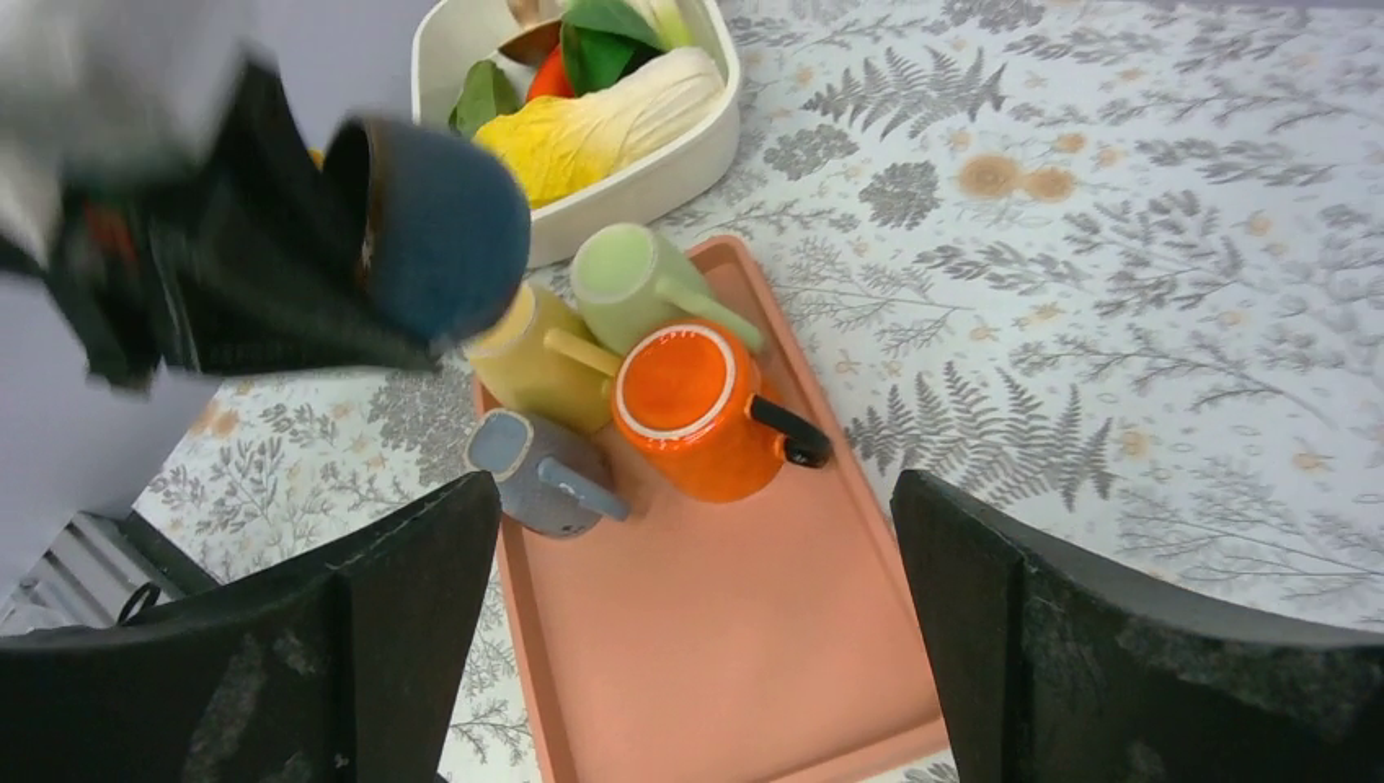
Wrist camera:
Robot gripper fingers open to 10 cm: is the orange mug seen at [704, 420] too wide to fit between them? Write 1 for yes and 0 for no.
0
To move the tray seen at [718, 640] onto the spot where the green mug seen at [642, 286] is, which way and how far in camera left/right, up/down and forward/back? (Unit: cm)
4.4 cm left; 20.3 cm up; 0.3 cm back.
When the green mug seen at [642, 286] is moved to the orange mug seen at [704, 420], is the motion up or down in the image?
Down.
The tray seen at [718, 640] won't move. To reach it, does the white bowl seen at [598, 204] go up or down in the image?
Down.
